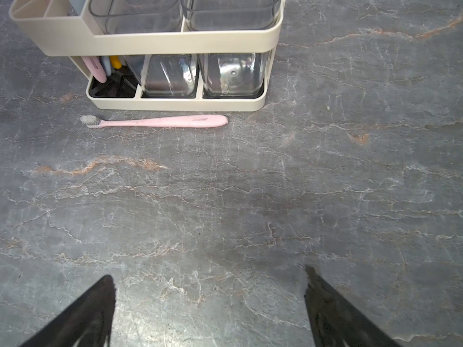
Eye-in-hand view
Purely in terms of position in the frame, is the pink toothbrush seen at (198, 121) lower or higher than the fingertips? The pink toothbrush seen at (198, 121) is higher in the frame.
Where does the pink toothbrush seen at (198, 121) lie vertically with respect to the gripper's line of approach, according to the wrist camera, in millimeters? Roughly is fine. Jog 33 mm up.
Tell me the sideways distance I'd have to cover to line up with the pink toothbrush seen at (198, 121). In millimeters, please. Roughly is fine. Something like 14 mm left.
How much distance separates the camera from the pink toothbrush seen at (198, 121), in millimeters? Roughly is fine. 241 mm from the camera.
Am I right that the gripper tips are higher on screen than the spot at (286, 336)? Yes.
